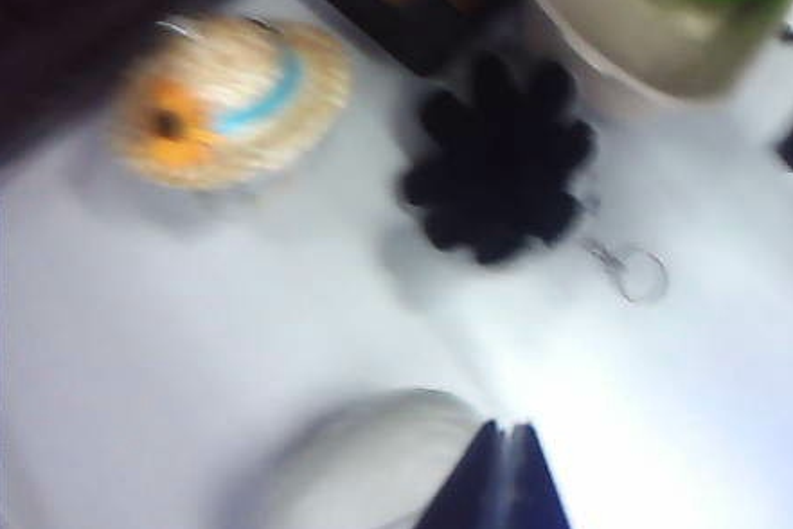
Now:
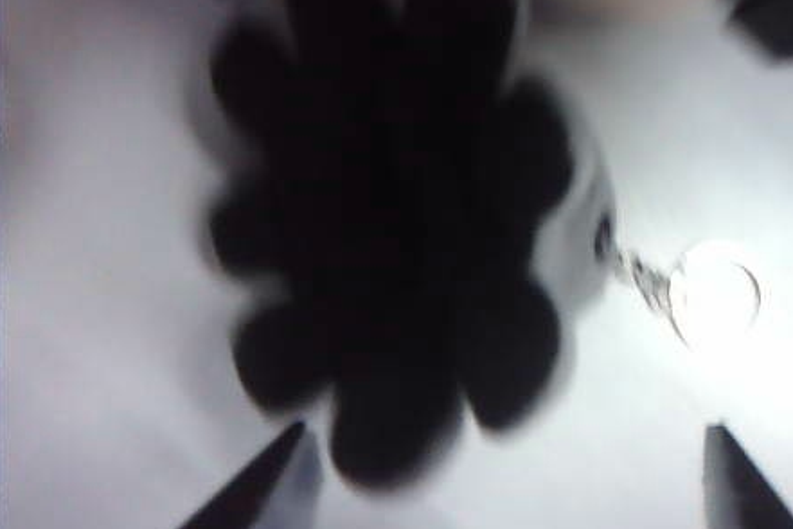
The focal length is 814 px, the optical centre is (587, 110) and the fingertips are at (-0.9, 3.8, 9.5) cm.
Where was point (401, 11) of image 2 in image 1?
[526, 91]
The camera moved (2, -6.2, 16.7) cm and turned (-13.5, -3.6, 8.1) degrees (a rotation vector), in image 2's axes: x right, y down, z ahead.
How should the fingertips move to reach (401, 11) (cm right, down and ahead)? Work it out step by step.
Match in image 1: (526, 91)
Lens distortion: small
With the camera's turn undone = (526, 91) rotated by (13.5, 3.6, -8.1) degrees = (560, -99)
Disparity in x = 560 − 401 = 159 px
Pixels from centre = 560 − 587 = -27 px
Depth = (focal length × move right − pixels from centre × move ahead) / disparity = (814 × 2 − (-27) × 16.7) / 159 = (1628 − (-450.9)) / 159 = 2078.9 / 159 = 13.1 cm
Right of the camera = (x − centre x) × depth / focal length = (401 − 587) × 13.1 / 814 = -3.0 cm
Down from the camera = (y − centre y) × depth / focal length = (11 − 110) × 13.1 / 814 = -1.6 cm
From the fingertips = (right, down, depth) − fingertips = (-3.0, -1.6, 13.1) − (-0.9, 3.8, 9.5) = (-2.1, -5.4, 3.6) cm
Would closing now pinch that exact spot? no
